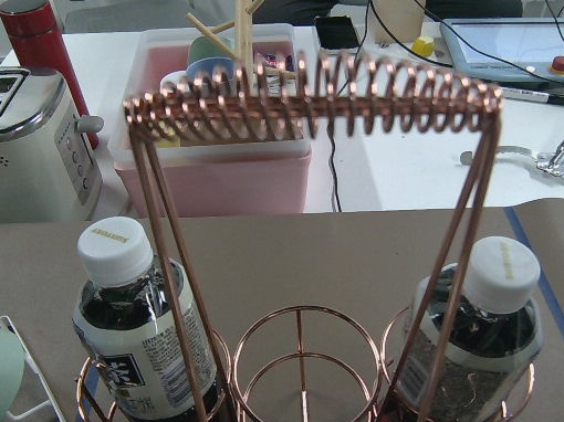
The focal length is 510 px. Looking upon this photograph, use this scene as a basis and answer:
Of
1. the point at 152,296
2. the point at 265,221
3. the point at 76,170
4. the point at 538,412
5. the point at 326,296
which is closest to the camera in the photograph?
the point at 152,296

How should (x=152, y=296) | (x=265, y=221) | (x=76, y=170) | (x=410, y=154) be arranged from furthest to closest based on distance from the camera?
1. (x=410, y=154)
2. (x=76, y=170)
3. (x=265, y=221)
4. (x=152, y=296)

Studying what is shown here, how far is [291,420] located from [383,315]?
0.410 feet

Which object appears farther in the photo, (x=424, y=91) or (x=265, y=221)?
(x=265, y=221)

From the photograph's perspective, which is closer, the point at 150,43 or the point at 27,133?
the point at 27,133

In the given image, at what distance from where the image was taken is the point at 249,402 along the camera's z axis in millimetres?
399

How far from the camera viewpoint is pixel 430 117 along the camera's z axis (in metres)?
0.120

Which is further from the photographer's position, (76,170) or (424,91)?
(76,170)

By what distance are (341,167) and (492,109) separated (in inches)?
25.88

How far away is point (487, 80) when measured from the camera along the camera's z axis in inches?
35.61

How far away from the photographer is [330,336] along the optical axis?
1.445 feet

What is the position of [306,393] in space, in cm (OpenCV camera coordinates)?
(2.0, 14.5, 40.1)

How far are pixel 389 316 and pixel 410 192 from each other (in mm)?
311

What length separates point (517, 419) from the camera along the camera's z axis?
0.378m

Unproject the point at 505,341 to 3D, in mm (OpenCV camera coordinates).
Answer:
(101, 59, 226)

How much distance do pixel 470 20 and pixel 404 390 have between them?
3.155 ft

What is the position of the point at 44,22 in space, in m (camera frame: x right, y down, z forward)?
(-0.305, -0.243, 0.685)

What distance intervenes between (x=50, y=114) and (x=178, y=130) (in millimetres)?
522

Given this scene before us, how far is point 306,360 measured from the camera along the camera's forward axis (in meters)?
0.423

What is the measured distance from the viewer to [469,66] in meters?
0.917

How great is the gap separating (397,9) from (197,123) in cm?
97.0

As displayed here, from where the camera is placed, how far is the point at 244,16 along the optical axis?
73.5 centimetres

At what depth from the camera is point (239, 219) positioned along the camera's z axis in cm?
55.0
